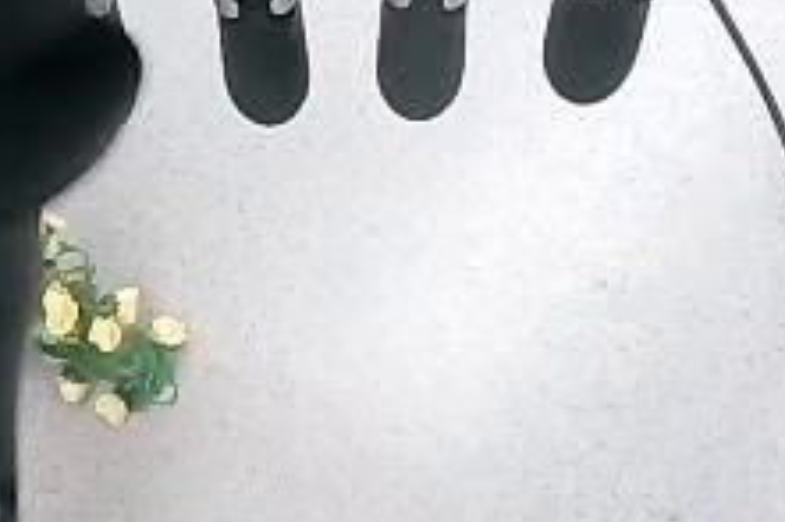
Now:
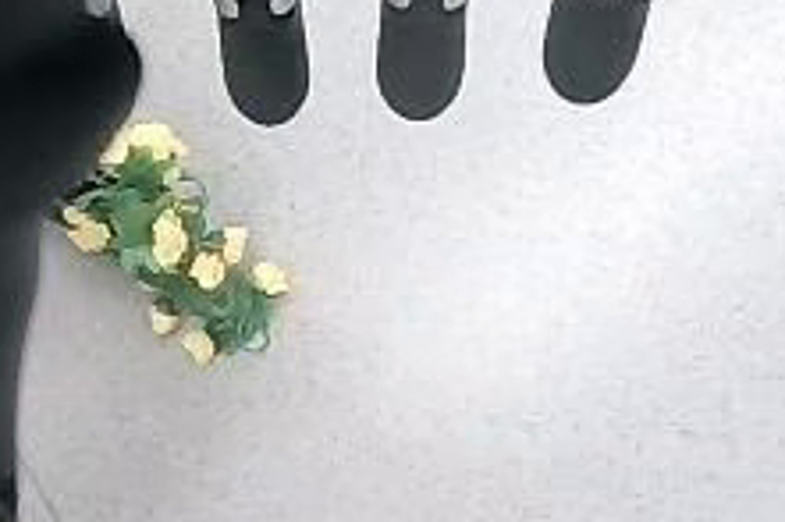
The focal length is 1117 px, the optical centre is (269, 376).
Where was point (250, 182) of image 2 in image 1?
[137, 243]
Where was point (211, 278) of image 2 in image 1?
[109, 341]
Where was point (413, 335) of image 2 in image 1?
[308, 361]
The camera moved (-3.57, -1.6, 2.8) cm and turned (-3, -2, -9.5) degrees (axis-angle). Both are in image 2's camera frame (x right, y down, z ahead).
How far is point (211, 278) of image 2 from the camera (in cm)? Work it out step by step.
Same point in image 1: (109, 341)
Lens distortion: small
Without the rotation = (109, 341) rotated by (3, 2, 9.5) degrees = (161, 260)
Shift in x = 161 - 211 = -50 px
Pixels from centre = 161 - 269 = -108 px
Depth = (focal length * move right - pixels from centre * move ahead) / shift = (1117 * (-3.57) - (-108) * 2.8) / (-50) = (-3987.69 - (-302.4)) / (-50) = -3685.29 / (-50) = 73.7 cm
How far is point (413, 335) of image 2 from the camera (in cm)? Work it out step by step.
Same point in image 1: (308, 361)
Lens distortion: small
Without the rotation = (308, 361) rotated by (3, 2, 9.5) degrees = (354, 312)
Shift in x = 354 - 413 = -59 px
Pixels from centre = 354 - 269 = 85 px
Depth = (focal length * move right - pixels from centre * move ahead) / shift = (1117 * (-3.57) - 85 * 2.8) / (-59) = (-3987.69 - 238) / (-59) = -4225.69 / (-59) = 71.6 cm
